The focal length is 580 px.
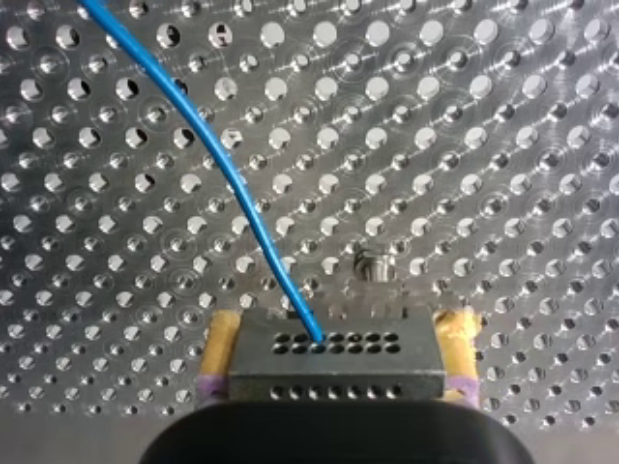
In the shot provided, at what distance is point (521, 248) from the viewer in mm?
279

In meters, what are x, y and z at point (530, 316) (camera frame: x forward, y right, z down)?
(0.295, 0.114, 0.043)

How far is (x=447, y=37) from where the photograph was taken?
9.44 inches

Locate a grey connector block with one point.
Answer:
(335, 350)

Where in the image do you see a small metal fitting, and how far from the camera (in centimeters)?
(378, 265), 27.5 centimeters

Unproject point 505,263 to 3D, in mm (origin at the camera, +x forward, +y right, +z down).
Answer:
(283, 96, 16)

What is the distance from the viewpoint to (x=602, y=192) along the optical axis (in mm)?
263

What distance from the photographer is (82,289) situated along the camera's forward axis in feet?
1.01

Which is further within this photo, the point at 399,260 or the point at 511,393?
the point at 511,393

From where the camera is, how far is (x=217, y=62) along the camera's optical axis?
254 mm

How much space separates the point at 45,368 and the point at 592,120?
1.017 feet

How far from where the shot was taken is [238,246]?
0.29 metres

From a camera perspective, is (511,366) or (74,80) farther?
(511,366)

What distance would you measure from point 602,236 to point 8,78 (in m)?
0.28

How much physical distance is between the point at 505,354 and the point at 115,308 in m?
0.21

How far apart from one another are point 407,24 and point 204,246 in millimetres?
141

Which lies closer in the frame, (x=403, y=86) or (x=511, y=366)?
(x=403, y=86)

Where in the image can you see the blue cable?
[209, 145]

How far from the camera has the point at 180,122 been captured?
0.27 m

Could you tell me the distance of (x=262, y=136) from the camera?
266 millimetres
